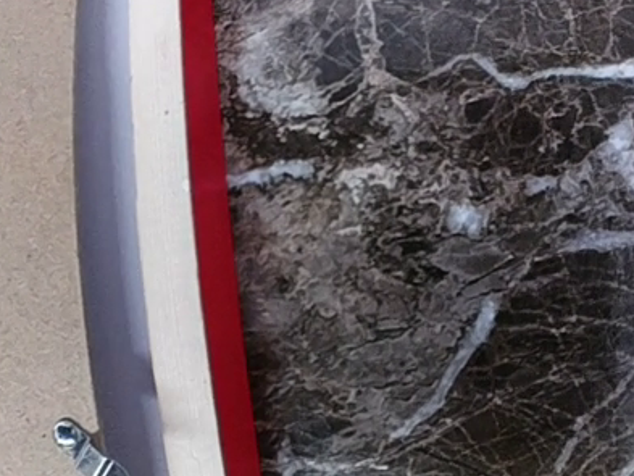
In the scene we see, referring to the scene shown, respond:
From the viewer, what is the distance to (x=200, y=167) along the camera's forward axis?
0.13 m

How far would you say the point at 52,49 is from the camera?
14.1 cm

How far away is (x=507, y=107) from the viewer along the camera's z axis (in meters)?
0.12

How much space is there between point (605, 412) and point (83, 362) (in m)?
0.13

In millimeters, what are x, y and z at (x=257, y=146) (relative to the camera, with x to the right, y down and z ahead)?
(-16, -24, 142)

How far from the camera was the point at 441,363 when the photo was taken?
126 mm

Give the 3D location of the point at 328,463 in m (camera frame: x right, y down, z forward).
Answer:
(0.003, 0.057, 0.132)

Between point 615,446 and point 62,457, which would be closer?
point 615,446

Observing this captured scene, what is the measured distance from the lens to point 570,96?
12.1 cm

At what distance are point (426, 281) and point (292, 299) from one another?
0.110 ft

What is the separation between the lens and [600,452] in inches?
4.47

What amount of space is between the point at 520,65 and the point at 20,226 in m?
0.14

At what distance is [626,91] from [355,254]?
7.9 cm

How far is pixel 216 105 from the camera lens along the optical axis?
14.3cm

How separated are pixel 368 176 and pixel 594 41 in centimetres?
6.7

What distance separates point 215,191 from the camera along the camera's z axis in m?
0.14

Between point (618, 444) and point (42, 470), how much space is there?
155 mm

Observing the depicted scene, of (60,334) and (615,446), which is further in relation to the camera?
(60,334)

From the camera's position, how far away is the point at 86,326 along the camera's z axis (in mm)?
132

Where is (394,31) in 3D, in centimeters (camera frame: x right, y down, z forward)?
(2.0, -5.3, 13.4)

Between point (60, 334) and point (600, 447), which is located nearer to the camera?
point (600, 447)
